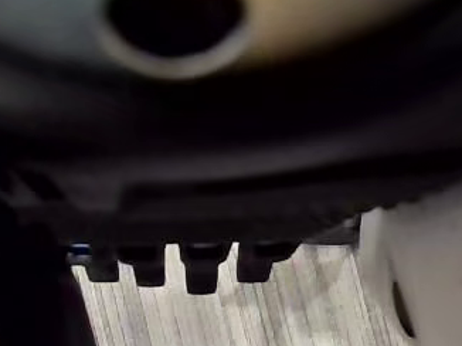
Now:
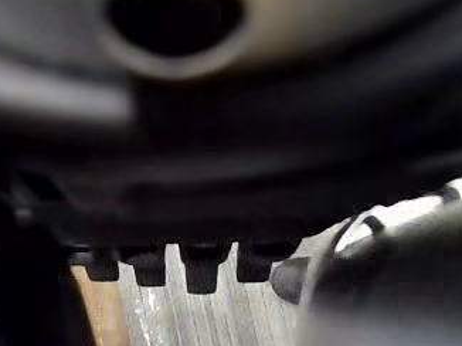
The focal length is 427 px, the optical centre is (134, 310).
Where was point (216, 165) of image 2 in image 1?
on the gripper
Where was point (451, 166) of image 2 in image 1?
on the gripper
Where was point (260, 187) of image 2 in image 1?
on the gripper
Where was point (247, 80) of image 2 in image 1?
on the gripper
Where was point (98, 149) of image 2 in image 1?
on the gripper
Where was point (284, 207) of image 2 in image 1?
on the gripper
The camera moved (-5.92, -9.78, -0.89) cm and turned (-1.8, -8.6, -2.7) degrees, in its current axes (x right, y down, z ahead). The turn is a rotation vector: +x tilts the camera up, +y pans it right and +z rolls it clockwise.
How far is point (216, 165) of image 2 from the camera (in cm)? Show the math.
In image 1: it moves with the camera, so can't triangulate
Estimated depth ≈ 5.4 cm
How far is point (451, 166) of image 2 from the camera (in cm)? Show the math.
In image 1: it moves with the camera, so can't triangulate
Estimated depth ≈ 6.2 cm
